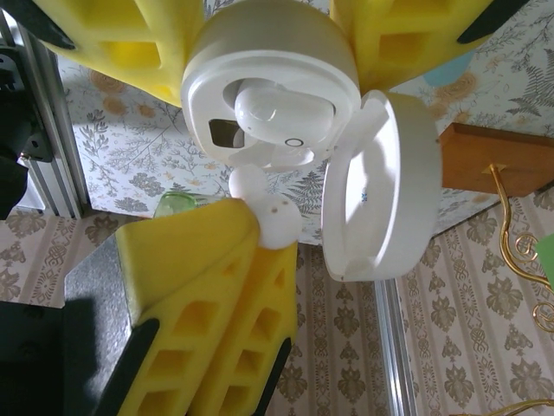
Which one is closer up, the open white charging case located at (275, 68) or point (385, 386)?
open white charging case located at (275, 68)
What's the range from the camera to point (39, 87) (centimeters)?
39.2
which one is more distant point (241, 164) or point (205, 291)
point (241, 164)
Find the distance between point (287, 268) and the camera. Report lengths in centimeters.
9.9
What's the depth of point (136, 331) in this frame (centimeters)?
7.2
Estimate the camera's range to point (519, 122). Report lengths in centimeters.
43.3
